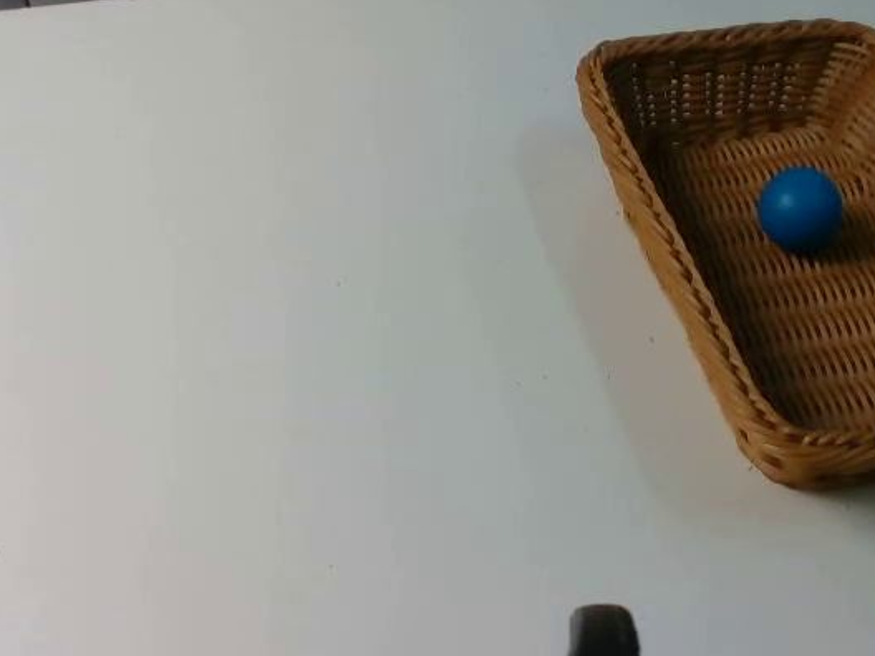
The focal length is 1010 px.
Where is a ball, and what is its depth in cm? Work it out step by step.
Location: (801, 207)
Edges: (782, 247), (820, 171)
Size in pixels = √((820 − 782)² + (247 − 171)²) = 85 px
True size ≈ 4.4 cm
Depth = focal length × true size / size in pixels = 1010 × 4.4 / 85 = 52.3 cm
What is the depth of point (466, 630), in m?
0.422
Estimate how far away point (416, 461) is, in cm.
47.3
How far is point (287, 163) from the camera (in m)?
0.602
